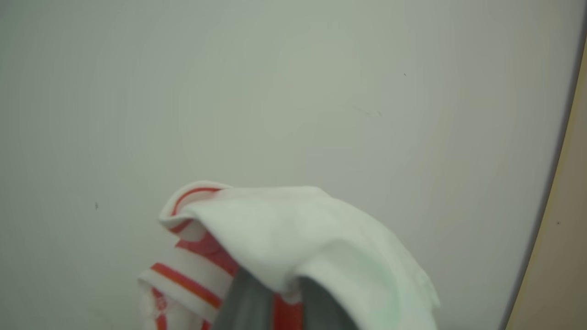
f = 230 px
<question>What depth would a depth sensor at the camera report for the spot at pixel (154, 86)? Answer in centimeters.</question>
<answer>32.7</answer>
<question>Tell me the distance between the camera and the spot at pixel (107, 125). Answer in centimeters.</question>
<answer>33.4</answer>
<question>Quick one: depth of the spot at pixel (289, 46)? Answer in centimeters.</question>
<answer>36.4</answer>
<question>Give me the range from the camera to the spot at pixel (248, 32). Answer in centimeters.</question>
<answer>34.0</answer>
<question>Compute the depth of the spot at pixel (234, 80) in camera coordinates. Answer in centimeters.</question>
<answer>34.8</answer>
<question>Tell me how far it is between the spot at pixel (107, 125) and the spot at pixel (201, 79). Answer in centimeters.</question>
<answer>16.2</answer>
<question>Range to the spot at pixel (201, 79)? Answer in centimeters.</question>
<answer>33.7</answer>
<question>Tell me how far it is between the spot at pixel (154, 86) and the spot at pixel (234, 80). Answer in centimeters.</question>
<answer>11.8</answer>
